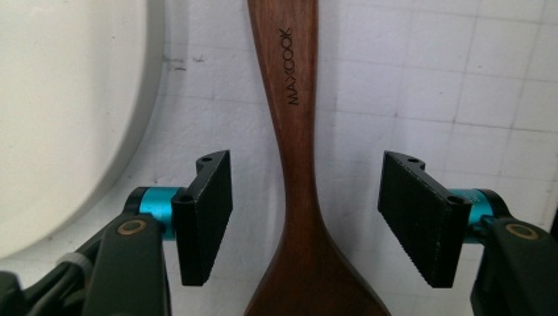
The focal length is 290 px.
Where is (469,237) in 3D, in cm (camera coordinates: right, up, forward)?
(4.8, -2.0, 7.1)

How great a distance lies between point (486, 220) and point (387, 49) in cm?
6.9

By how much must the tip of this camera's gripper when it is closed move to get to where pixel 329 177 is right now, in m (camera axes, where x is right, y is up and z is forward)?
(0.011, -0.002, 0.005)

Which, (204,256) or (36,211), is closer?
(204,256)

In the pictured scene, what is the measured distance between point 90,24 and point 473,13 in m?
0.14

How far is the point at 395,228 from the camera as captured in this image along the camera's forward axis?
88 millimetres

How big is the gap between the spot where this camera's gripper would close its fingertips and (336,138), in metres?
0.02

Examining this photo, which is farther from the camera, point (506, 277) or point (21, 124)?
point (21, 124)

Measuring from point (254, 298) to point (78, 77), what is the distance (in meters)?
0.11

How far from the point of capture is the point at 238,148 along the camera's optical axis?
0.12 metres

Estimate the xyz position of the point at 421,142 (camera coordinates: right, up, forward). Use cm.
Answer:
(5.8, 0.6, 11.4)

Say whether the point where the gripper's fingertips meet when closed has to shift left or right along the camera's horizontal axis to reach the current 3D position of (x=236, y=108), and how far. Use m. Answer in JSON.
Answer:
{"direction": "left", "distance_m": 0.027}

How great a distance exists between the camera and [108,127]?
0.337 feet

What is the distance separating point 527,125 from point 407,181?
73 mm

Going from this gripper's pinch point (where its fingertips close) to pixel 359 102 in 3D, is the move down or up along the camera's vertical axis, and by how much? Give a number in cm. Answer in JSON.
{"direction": "up", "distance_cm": 2.8}

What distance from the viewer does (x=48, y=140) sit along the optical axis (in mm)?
104

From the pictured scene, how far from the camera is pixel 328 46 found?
10.8 centimetres

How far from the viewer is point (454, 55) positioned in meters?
0.11

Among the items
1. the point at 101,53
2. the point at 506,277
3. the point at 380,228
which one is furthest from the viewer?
the point at 380,228

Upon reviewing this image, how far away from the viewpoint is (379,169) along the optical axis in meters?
0.12

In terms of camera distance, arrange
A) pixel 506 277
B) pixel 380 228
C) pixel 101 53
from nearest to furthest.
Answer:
pixel 506 277, pixel 101 53, pixel 380 228

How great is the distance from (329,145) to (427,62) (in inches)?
1.91

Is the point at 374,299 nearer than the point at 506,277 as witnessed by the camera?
No

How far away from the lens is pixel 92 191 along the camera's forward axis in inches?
4.26

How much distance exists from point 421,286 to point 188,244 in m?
0.11

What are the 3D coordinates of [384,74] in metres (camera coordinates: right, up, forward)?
(0.041, 0.032, 0.109)

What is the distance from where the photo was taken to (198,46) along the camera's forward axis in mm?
108
